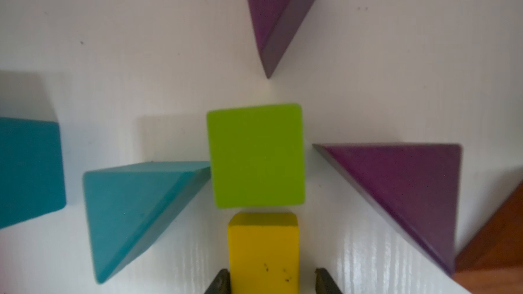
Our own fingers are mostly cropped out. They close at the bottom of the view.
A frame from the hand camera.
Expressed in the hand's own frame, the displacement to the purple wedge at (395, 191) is 41 mm to the right, 52 mm up and 6 mm back.
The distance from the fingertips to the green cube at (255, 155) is 62 mm.
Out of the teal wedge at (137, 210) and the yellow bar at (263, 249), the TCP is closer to the yellow bar.
